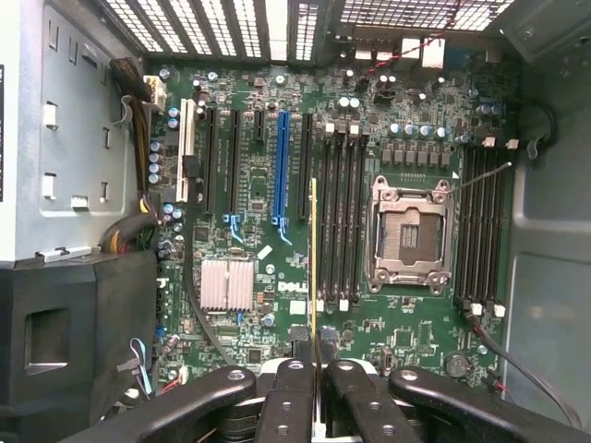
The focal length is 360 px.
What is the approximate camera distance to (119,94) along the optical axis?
27.2 cm

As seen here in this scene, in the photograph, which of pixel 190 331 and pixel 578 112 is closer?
pixel 578 112

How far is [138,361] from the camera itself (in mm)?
223

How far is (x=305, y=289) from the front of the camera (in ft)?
1.06

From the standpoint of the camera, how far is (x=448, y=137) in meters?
0.32

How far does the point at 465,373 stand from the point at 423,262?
0.357ft

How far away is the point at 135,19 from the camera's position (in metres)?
0.25

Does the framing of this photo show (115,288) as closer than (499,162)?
Yes

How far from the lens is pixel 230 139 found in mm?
312

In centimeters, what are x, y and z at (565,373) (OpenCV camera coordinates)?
(19.3, 10.5, 25.6)

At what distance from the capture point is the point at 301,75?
0.32 meters

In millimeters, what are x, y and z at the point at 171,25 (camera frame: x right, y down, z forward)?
(-87, -143, 256)

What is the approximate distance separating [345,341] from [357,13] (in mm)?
267

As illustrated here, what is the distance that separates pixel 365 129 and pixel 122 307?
234 millimetres

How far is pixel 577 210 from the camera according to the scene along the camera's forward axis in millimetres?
256

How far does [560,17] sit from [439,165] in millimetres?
128

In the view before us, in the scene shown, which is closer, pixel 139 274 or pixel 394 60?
pixel 139 274
